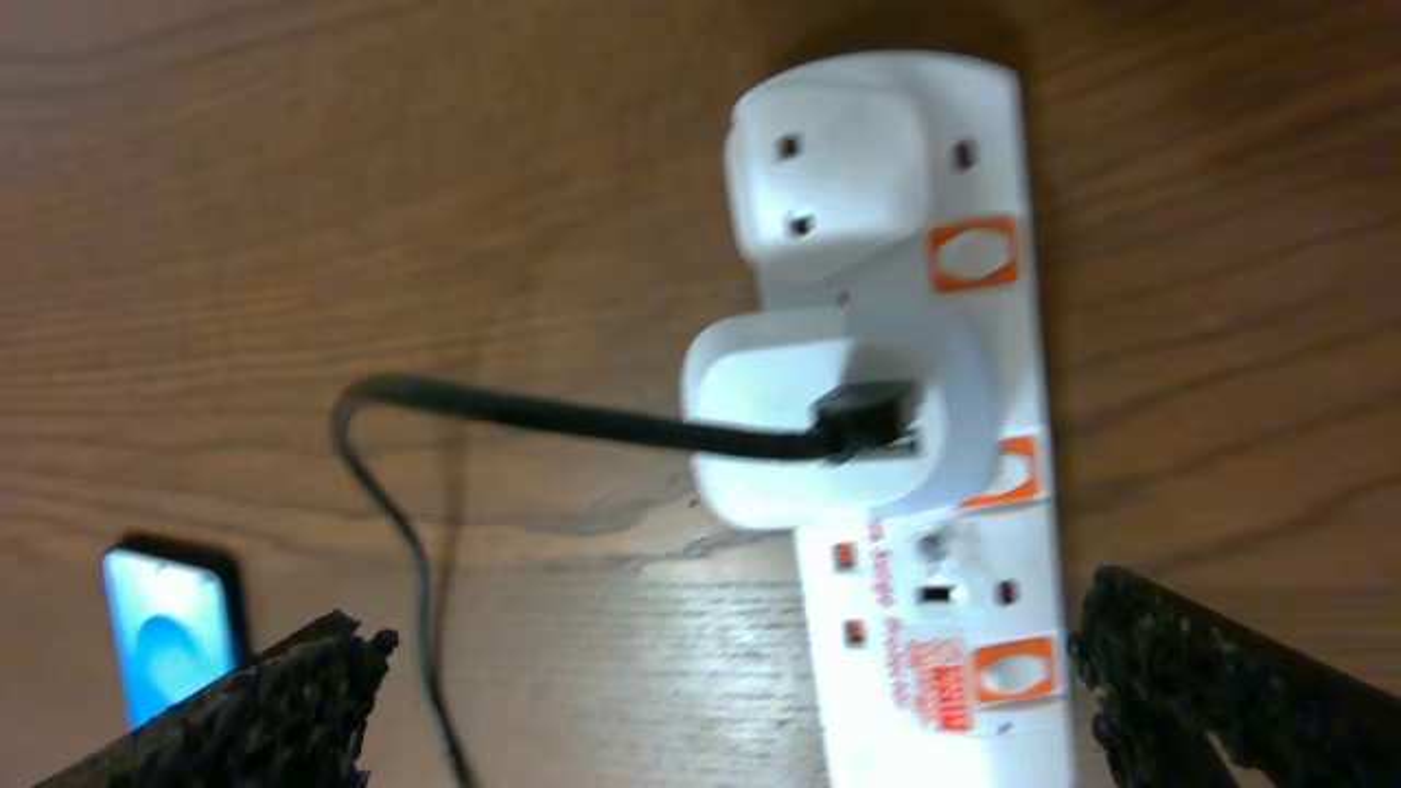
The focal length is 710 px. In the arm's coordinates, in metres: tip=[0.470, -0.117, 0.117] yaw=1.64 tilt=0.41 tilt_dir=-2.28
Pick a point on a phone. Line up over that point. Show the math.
Phone: at (171, 587)
Spot straight below the gripper: (785, 502)
Error right in the picture ≈ -0.277 m
Error up in the picture ≈ -0.081 m
Picture right, in the arm's axes = (cos(yaw), sin(yaw)) = (cos(1.64), sin(1.64)) = (-0.069, 0.998)
Picture up, in the arm's axes = (-sin(yaw), cos(yaw)) = (-0.998, -0.069)
Move = error right × picture right + error up × picture up = -0.277 × (-0.069, 0.998) + (-0.081) × (-0.998, -0.069) = (0.100, -0.271) m
Goal = tip + move = (0.470, -0.117) + (0.100, -0.271) = (0.570, -0.388) m
Distance to move = √(0.100² + (-0.271)²) = 0.289 m
Lined up already (within 0.02 m)? 0.289 ≥ 0.02, so no
